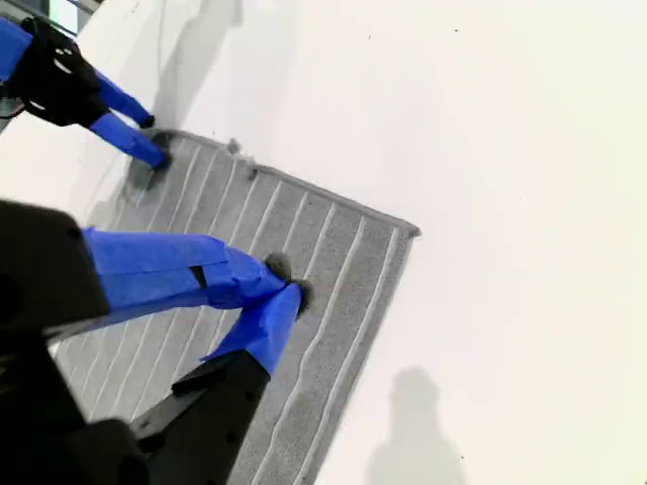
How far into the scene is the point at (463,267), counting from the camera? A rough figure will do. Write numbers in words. Twenty-two centimetres.
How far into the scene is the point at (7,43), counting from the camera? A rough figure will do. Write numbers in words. Thirty centimetres.
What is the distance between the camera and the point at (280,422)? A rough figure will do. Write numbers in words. Twenty-six centimetres.
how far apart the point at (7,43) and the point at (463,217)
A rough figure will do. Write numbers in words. Thirty-two centimetres.
